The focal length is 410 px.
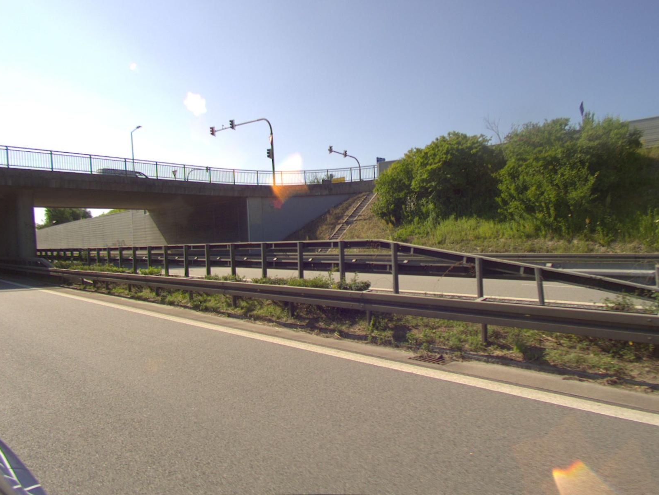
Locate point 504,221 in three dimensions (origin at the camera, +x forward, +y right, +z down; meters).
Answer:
(22.59, 9.57, -1.40)

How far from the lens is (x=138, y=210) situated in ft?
150

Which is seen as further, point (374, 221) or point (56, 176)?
point (374, 221)

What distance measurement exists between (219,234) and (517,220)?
2579cm

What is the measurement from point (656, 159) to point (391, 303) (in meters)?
22.8

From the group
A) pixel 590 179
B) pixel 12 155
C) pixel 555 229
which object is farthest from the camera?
pixel 12 155

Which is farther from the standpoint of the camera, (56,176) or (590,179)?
(56,176)

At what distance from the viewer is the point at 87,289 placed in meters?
16.1

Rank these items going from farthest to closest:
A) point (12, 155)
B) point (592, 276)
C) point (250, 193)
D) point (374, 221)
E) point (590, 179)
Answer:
point (250, 193), point (374, 221), point (12, 155), point (590, 179), point (592, 276)

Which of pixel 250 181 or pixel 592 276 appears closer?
pixel 592 276

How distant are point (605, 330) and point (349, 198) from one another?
103ft

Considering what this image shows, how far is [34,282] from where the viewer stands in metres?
21.3

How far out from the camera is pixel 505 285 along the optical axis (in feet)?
34.2

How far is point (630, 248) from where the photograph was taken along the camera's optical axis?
57.9 feet

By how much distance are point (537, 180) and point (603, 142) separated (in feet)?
10.9

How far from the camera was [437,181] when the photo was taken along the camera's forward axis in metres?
25.0

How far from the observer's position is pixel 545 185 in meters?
20.8

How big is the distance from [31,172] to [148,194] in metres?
6.96

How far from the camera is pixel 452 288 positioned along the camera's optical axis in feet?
33.0

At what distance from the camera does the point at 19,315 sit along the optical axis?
984 cm

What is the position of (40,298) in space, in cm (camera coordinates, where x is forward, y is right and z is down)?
(1398, -989, 169)

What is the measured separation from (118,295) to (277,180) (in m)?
23.3

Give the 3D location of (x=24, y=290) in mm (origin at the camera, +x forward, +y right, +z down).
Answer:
(17411, -13047, 1760)
